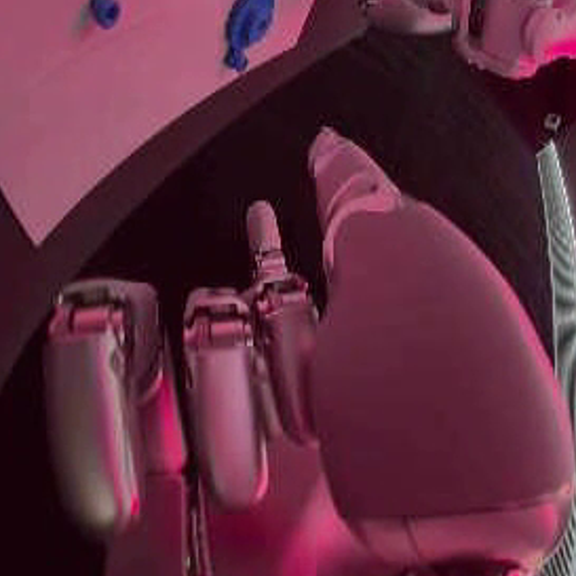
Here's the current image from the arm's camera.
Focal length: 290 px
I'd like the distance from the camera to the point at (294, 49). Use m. About 0.396 m
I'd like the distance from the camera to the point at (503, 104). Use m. About 1.726 m
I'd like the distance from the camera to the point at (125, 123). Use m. About 0.200 m
